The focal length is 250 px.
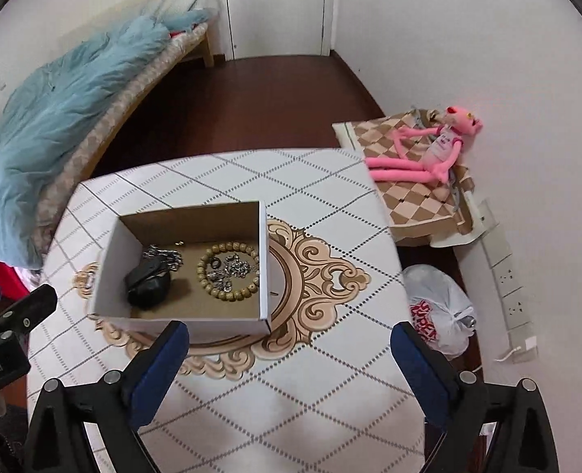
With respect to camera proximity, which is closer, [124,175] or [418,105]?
[124,175]

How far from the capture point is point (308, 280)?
0.920 ft

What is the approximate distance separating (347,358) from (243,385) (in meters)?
0.110

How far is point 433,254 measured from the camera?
74.6 cm

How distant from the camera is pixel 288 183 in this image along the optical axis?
14.14 inches

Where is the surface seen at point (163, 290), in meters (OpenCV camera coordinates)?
(-0.145, 0.059, 0.255)

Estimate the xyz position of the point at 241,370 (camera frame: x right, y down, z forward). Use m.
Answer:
(-0.050, 0.136, 0.227)

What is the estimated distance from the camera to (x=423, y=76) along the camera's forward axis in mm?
721

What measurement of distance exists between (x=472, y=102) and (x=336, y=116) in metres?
0.846

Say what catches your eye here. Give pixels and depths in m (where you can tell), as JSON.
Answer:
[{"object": "black band", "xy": [148, 284]}, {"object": "pink plush toy", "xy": [444, 146], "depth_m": 0.585}, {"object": "open white cardboard box", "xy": [263, 253], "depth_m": 0.217}, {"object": "wooden bead bracelet", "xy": [228, 296]}, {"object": "small black ring", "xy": [214, 263]}, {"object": "plastic bag", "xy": [440, 314], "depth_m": 0.510}]

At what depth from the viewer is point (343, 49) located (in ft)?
5.223

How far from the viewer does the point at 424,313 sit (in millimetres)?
521

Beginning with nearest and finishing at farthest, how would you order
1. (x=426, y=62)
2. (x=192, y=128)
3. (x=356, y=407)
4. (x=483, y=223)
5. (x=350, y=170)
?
(x=356, y=407) < (x=350, y=170) < (x=483, y=223) < (x=426, y=62) < (x=192, y=128)

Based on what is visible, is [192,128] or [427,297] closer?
[427,297]

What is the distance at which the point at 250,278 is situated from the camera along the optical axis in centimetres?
27.8

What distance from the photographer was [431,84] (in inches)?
26.92

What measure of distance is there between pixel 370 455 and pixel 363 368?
0.333 ft

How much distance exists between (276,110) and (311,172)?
3.654 ft
